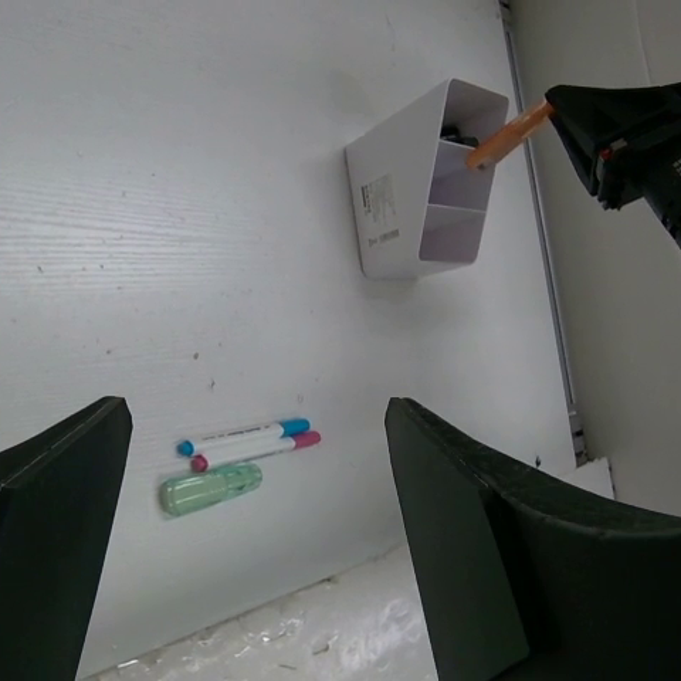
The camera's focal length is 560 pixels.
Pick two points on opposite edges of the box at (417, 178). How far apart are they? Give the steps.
Physical span: about 14.1 cm
Endpoints: (347, 165), (488, 193)
Span in pixels = sqrt((488 - 347)^2 + (193 - 165)^2) = 144 px
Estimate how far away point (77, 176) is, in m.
0.403
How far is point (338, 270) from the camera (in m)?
0.545
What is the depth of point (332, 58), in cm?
57.9
